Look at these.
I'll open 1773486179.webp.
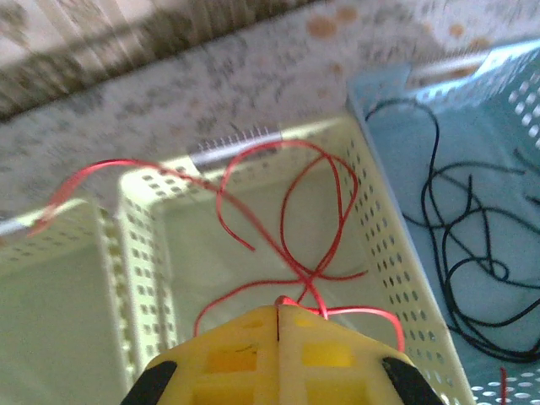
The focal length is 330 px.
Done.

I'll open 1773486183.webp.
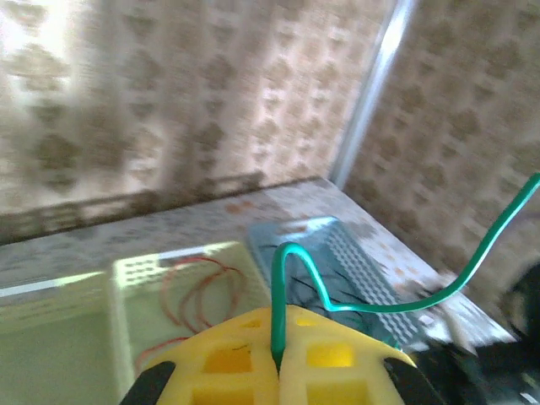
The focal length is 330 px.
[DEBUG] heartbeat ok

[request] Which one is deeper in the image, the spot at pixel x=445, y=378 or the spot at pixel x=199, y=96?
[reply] the spot at pixel x=199, y=96
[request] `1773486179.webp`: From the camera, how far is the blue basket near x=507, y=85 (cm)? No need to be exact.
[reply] 36 centimetres
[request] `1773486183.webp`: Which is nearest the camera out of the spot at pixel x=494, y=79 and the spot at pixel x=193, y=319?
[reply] the spot at pixel x=193, y=319
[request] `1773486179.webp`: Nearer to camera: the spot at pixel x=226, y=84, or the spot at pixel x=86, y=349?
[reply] the spot at pixel x=86, y=349
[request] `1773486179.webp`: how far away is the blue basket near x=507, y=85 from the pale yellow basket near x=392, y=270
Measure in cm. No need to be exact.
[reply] 26 centimetres
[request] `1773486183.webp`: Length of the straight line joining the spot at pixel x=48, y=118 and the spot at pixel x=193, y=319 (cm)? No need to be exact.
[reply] 39 centimetres
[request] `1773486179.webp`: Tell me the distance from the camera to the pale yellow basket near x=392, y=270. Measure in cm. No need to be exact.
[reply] 27 centimetres
